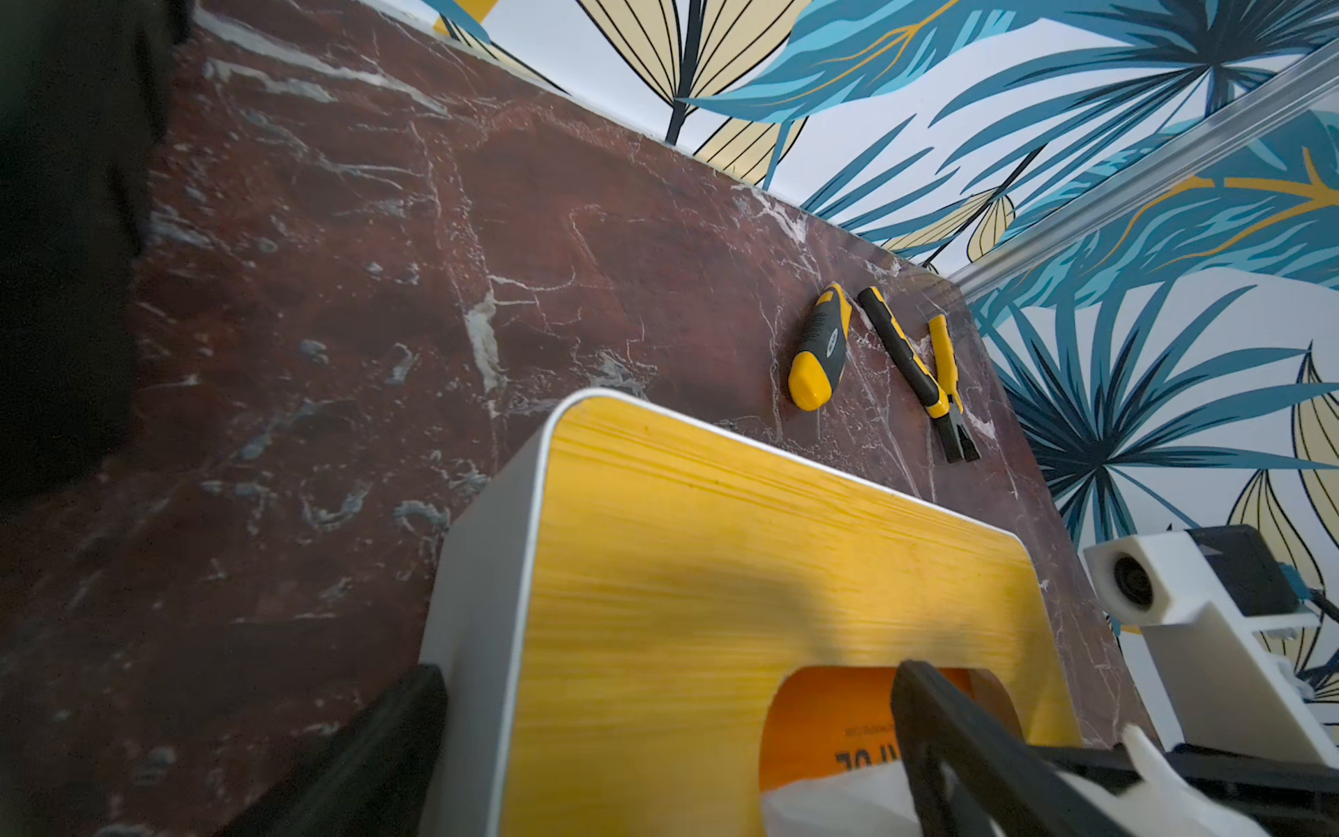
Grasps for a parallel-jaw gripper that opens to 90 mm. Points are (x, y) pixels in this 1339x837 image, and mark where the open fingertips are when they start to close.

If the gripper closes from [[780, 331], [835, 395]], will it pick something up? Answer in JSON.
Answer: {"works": true}

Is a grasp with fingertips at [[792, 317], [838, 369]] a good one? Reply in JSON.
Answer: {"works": true}

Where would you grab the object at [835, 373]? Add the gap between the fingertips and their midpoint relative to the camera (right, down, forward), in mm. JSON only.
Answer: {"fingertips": [[782, 301], [848, 375]], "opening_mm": 74, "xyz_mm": [108, -53, 343]}

